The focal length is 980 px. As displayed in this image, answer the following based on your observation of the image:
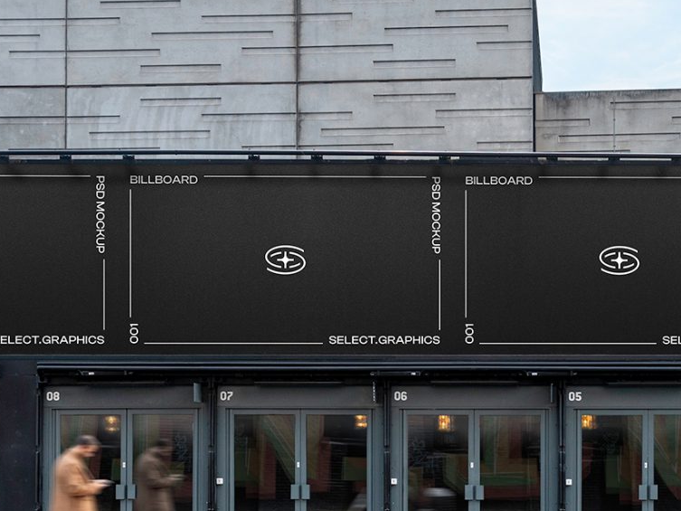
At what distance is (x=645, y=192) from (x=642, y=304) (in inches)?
60.7

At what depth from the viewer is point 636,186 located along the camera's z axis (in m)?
13.1

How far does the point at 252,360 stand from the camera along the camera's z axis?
13197mm

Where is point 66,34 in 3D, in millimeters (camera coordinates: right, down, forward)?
(-5024, -4071, 18980)

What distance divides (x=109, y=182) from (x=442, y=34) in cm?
733

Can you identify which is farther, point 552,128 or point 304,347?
point 552,128

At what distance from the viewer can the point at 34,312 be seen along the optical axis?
1383cm

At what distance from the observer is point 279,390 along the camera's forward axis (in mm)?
13215

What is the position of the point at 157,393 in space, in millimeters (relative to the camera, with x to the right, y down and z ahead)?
(-2423, 1857, 13388)

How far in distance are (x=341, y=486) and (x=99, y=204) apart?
16.6 ft

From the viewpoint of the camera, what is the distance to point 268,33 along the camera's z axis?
18.6 meters

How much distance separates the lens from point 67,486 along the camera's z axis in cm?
1157

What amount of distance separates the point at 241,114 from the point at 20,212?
18.4 feet

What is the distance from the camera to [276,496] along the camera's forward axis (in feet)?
43.1

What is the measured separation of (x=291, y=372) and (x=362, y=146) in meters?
6.23

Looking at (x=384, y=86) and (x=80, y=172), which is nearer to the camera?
(x=80, y=172)

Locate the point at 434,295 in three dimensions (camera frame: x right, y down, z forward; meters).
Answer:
(1.28, 0.54, 13.23)

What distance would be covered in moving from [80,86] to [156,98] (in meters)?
1.41

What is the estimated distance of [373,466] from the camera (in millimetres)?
13040

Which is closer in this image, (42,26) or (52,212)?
(52,212)

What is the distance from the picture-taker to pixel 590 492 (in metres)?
12.7
